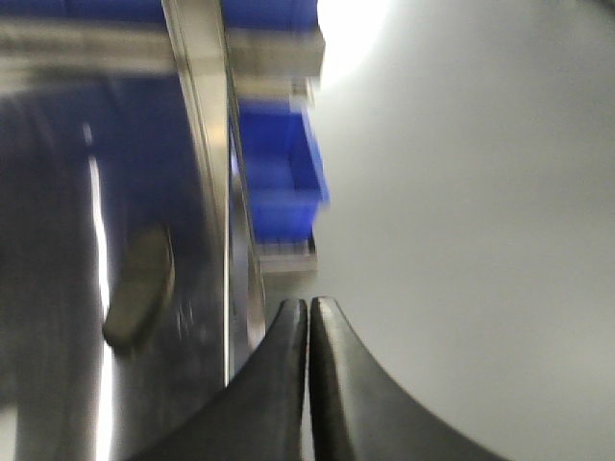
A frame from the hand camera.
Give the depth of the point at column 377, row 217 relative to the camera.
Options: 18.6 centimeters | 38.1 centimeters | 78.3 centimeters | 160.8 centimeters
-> 160.8 centimeters
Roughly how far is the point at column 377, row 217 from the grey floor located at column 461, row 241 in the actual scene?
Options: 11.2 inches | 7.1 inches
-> 11.2 inches
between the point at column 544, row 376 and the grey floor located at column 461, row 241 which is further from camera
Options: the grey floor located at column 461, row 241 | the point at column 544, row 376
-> the grey floor located at column 461, row 241
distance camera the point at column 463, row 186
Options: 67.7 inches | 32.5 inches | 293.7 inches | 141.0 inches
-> 67.7 inches
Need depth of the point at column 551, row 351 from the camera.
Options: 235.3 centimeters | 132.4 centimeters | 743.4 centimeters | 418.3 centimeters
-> 132.4 centimeters
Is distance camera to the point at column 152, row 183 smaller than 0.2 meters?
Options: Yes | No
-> No
